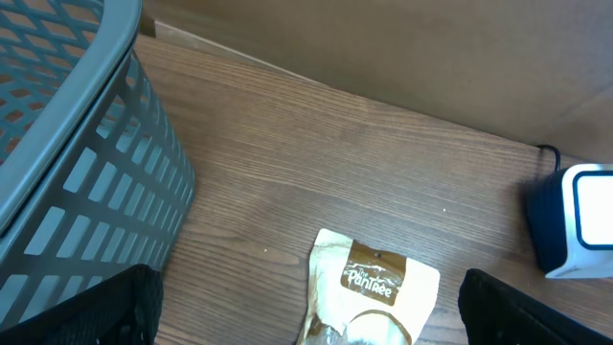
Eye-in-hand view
Q: how much left or right till im lined up with the brown snack pouch
(in inches)
A: Right by 3.0 in.
Q: camera image wise should i go up or down to be aiming at the brown snack pouch
A: Down.
